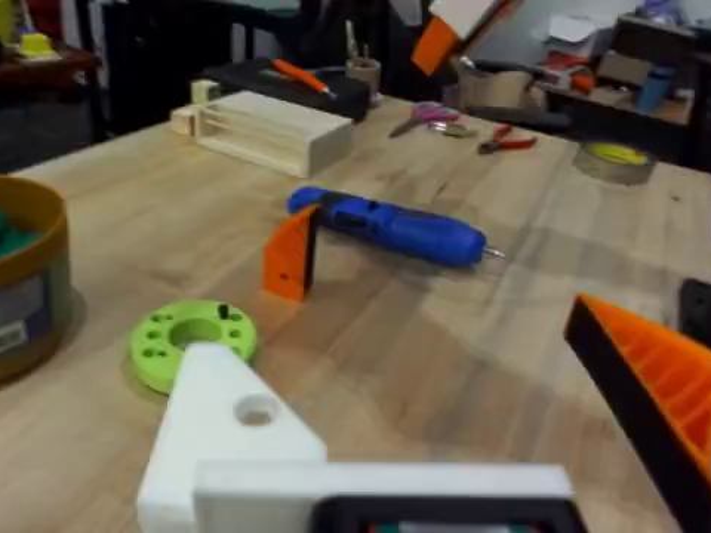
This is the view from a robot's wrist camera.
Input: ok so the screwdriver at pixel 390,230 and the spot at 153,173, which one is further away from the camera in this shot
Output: The spot at 153,173.
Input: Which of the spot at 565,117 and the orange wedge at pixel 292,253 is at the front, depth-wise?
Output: The orange wedge at pixel 292,253.
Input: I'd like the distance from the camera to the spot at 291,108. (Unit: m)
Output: Around 0.742 metres.
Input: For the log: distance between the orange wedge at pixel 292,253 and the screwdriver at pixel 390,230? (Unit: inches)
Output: Around 4.9 inches.
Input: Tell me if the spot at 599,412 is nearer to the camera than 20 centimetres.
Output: No.
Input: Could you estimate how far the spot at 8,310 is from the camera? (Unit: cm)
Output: Around 31.7 centimetres.
